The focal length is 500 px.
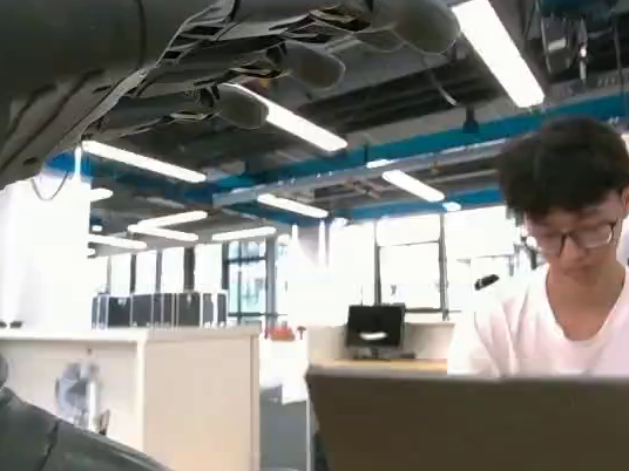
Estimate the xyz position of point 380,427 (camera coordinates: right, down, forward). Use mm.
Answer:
(44, 128, 331)

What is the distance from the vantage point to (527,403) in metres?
0.281

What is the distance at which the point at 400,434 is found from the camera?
325mm

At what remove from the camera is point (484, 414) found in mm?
295

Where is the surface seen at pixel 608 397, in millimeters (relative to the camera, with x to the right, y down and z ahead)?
(158, 87, 260)

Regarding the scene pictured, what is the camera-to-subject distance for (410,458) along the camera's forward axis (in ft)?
1.072

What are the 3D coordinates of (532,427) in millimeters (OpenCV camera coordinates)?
(127, 112, 284)

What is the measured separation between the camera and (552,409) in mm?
276

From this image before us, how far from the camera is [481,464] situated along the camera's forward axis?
0.304 m

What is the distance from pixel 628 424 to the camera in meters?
0.259

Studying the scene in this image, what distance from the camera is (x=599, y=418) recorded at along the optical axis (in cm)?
26.5

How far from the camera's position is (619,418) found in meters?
0.260
